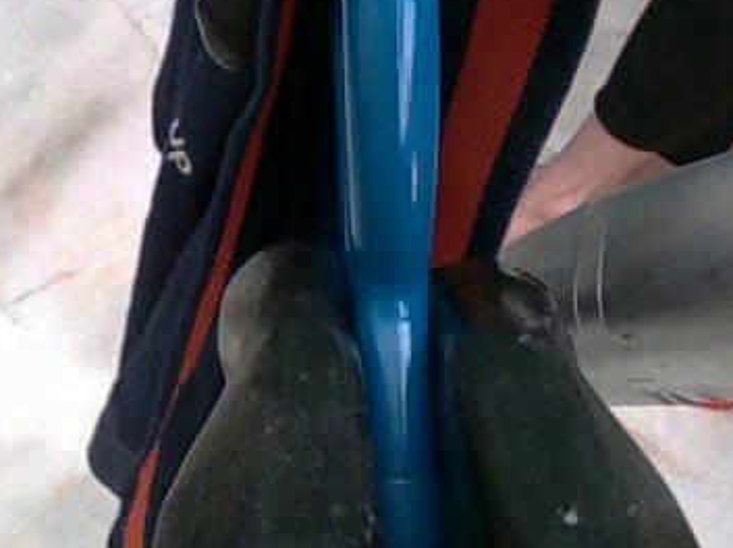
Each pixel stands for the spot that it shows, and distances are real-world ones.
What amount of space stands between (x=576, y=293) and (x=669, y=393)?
0.185 ft

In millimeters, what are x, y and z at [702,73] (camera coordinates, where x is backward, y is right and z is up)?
(-674, 266, 159)

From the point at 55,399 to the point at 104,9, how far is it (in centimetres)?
51.4

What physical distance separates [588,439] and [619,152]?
2.426 feet

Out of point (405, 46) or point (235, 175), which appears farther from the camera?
point (235, 175)

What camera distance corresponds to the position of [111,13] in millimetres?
1049

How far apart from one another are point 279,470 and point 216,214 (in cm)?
7.5

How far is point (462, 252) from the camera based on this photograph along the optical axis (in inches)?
4.84

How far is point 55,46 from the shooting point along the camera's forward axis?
39.85 inches

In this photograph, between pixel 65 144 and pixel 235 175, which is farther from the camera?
pixel 65 144

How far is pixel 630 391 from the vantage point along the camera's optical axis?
1.207 feet

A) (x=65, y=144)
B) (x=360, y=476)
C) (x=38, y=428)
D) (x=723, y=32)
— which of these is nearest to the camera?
(x=360, y=476)

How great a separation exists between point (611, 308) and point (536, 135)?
0.834 ft

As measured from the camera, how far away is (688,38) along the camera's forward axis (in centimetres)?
66.5

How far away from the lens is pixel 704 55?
0.665 meters

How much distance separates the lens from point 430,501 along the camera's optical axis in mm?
74

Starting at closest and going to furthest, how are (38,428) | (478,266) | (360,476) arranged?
(360,476), (478,266), (38,428)

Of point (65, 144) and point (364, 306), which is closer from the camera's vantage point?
point (364, 306)

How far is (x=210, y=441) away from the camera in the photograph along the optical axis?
6.6 cm

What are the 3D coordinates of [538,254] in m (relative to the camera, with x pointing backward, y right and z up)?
(-0.386, 0.078, 0.009)

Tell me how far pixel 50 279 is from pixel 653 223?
2.362 ft

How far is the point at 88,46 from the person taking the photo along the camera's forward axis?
102.3 cm

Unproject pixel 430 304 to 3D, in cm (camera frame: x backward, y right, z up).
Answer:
(-8.5, 0.6, -0.3)
